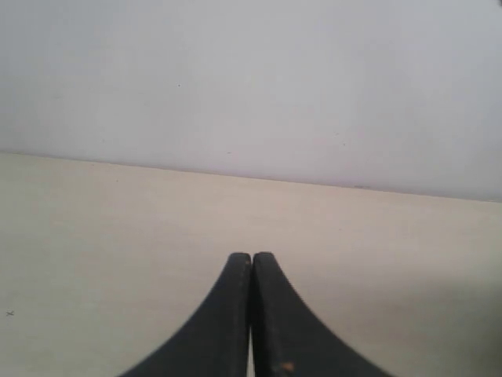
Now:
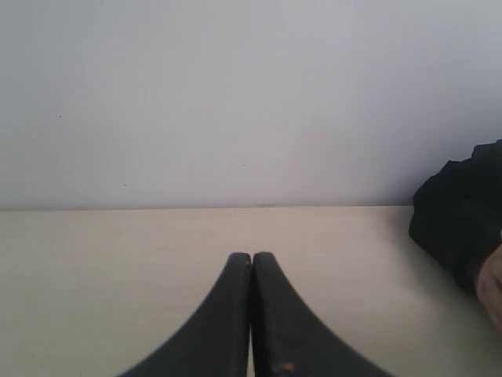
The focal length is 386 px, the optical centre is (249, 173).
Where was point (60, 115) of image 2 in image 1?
[180, 85]
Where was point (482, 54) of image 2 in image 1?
out of view
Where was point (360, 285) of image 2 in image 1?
[457, 287]
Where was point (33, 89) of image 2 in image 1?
[159, 59]
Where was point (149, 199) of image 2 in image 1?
[249, 169]
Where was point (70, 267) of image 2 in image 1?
[181, 224]
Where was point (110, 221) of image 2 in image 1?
[214, 186]
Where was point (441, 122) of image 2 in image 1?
out of view
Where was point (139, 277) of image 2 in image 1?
[238, 243]
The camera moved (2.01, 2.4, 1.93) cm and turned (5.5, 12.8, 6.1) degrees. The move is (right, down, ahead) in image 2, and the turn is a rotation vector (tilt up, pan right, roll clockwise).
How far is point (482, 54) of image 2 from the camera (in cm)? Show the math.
Same point in image 1: out of view, so can't triangulate
Estimated depth ≈ 66.6 cm
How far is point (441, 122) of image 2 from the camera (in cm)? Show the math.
Same point in image 1: out of view, so can't triangulate
Estimated depth ≈ 71.4 cm
